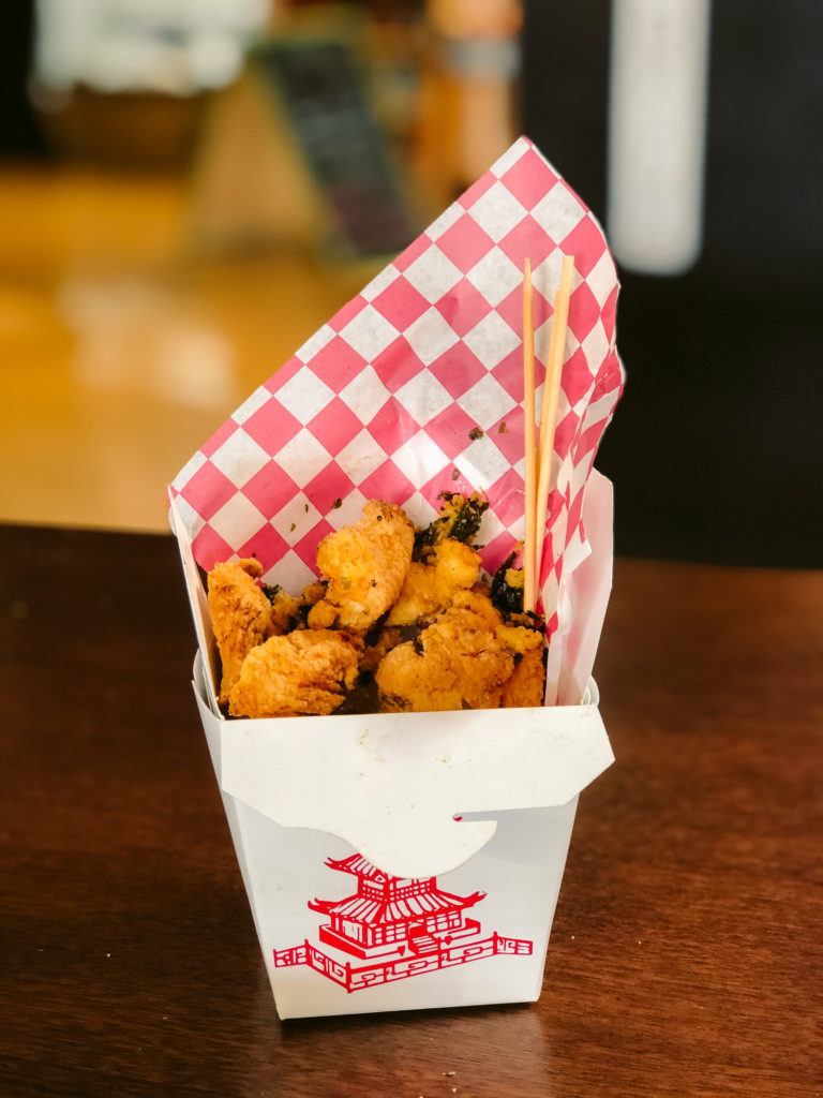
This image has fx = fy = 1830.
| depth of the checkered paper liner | 563 mm |
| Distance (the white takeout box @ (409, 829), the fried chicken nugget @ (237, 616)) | 81 mm |
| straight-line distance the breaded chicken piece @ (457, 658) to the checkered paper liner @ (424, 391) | 98 mm |
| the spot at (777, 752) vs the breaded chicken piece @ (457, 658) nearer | the breaded chicken piece @ (457, 658) |
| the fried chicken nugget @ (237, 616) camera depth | 520 mm |
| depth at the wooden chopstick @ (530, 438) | 501 mm |
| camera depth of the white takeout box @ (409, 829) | 489 mm |
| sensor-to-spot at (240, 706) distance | 499 mm |
